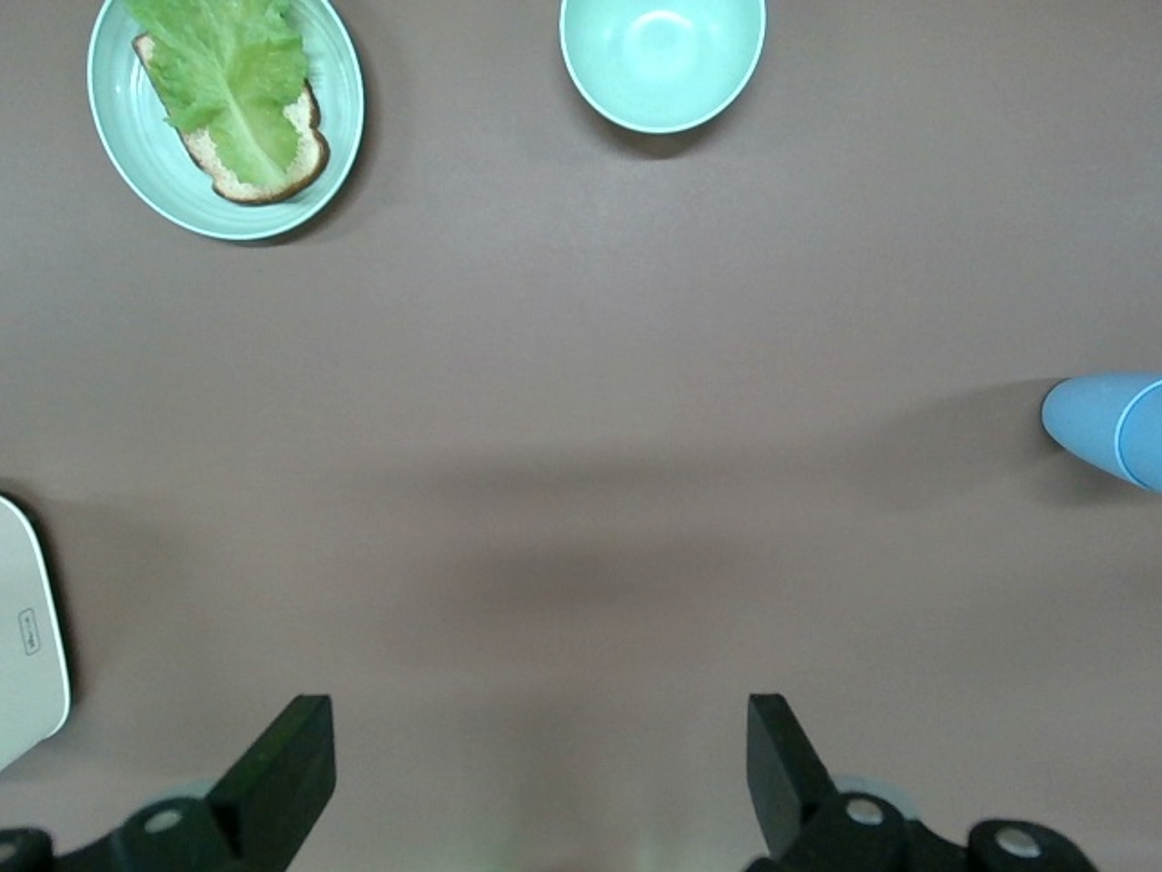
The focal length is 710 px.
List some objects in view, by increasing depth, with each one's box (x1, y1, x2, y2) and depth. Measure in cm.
blue cup: [1042, 372, 1162, 490], 46.4 cm
green lettuce leaf: [125, 0, 307, 187], 48.9 cm
turquoise bowl: [559, 0, 766, 134], 50.7 cm
bread slice: [133, 33, 330, 205], 51.7 cm
turquoise plate: [87, 0, 365, 240], 52.5 cm
white plastic object: [0, 496, 71, 768], 57.7 cm

